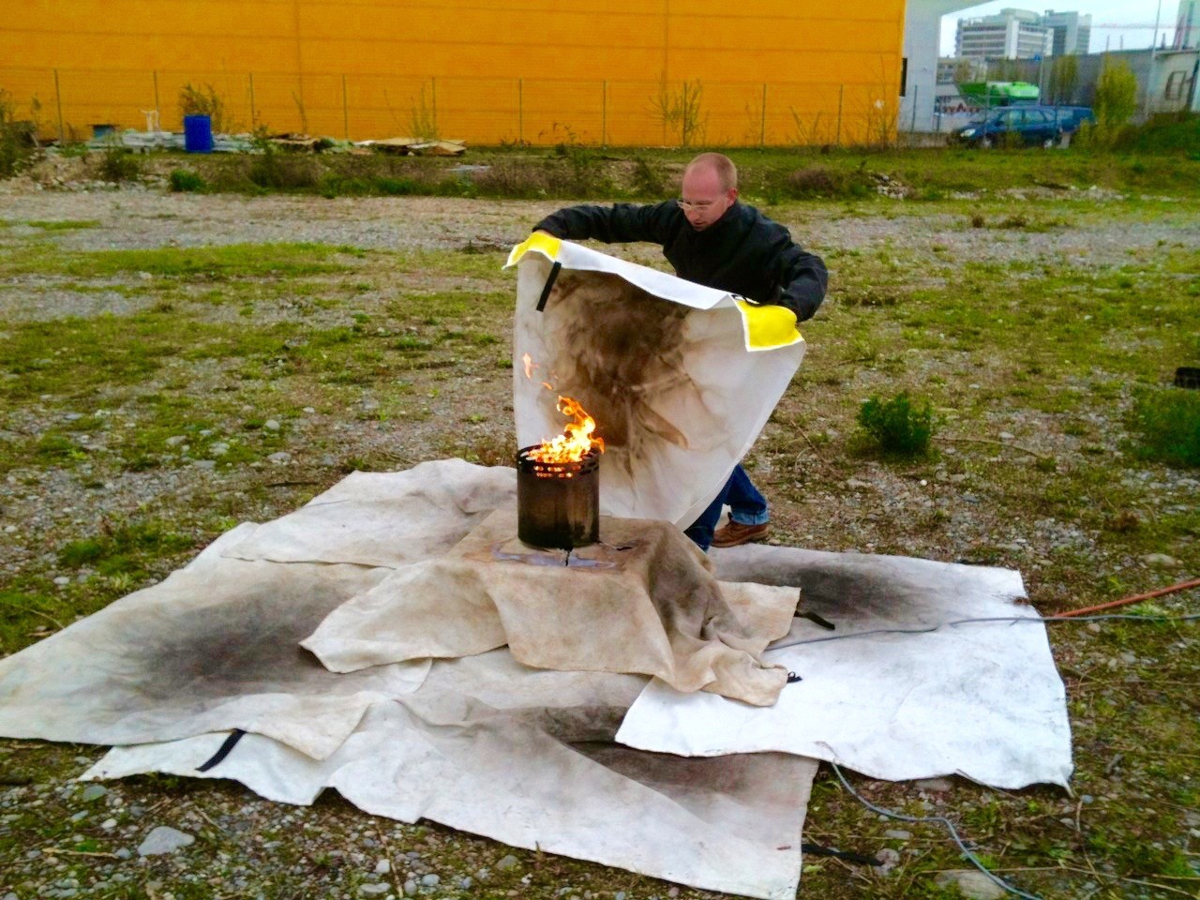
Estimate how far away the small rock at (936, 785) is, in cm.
355.7
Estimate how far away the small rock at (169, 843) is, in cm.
319.5
